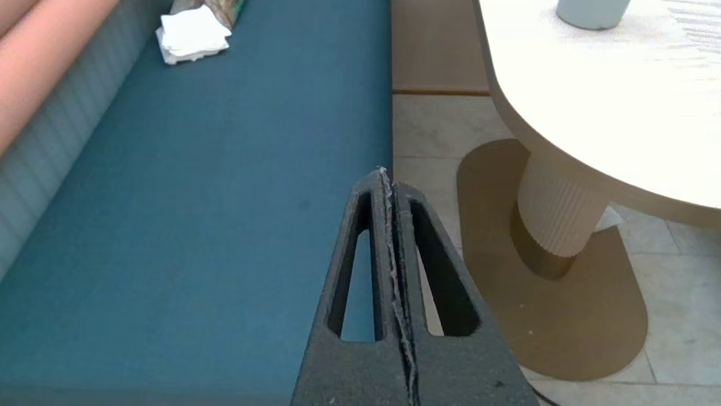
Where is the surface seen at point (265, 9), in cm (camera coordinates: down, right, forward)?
(-45.3, -22.2, 116.6)

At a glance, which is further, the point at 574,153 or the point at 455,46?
the point at 455,46

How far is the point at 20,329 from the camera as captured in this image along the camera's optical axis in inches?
24.04

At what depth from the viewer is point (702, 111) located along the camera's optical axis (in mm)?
407

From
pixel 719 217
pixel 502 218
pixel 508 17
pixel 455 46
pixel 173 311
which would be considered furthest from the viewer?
pixel 455 46

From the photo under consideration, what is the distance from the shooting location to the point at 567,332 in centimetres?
103.6

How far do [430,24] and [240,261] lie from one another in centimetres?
112.7

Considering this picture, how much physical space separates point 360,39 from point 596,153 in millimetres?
779

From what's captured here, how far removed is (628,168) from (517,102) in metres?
0.10

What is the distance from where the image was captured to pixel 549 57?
458mm

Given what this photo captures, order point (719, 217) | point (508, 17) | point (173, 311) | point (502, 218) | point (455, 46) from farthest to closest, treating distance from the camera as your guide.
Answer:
1. point (455, 46)
2. point (502, 218)
3. point (173, 311)
4. point (508, 17)
5. point (719, 217)

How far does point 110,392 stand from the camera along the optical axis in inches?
23.02

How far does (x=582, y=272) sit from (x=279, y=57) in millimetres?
812

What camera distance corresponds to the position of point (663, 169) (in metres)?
0.36

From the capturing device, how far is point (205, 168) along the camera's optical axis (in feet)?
2.61

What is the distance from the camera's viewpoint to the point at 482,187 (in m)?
1.31

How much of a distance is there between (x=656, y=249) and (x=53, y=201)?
4.212 ft

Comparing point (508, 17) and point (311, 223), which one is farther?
point (311, 223)

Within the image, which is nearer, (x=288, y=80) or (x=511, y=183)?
(x=288, y=80)

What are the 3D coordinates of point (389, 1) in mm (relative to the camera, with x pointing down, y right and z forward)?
(-497, 70, 1238)

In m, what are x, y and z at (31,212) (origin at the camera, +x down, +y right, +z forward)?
(0.013, -0.489, 0.716)

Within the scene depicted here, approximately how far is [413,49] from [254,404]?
127.9cm

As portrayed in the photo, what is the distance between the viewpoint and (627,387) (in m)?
0.99
